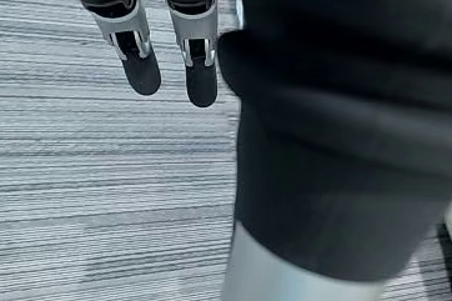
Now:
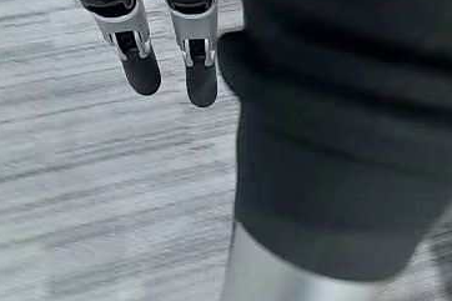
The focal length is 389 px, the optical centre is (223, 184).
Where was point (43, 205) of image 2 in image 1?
[87, 186]
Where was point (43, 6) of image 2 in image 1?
out of view
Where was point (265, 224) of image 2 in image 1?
on the gripper
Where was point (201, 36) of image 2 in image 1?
on the gripper
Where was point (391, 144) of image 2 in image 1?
on the gripper
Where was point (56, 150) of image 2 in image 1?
[107, 135]
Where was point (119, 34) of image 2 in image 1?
on the gripper
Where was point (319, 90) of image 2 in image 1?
on the gripper
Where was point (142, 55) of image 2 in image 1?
on the gripper
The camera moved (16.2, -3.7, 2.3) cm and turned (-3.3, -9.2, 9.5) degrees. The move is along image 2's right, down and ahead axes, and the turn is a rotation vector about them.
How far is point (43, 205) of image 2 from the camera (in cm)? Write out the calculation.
Same point in image 1: (87, 186)
Lens distortion: small
Corrected for the turn = (87, 186) rotated by (3.3, 9.2, -9.5) degrees = (154, 180)
Disparity in x = 154 − 43 = 111 px
Pixels from centre = 154 − 223 = -69 px
Depth = (focal length × move right − pixels from centre × move ahead) / disparity = (389 × 16.2 − (-69) × 2.3) / 111 = (6301.8 − (-158.7)) / 111 = 6460.5 / 111 = 58.2 cm
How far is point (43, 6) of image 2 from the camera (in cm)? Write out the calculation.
Same point in image 1: out of view, so can't triangulate
Depth ≈ 66.7 cm
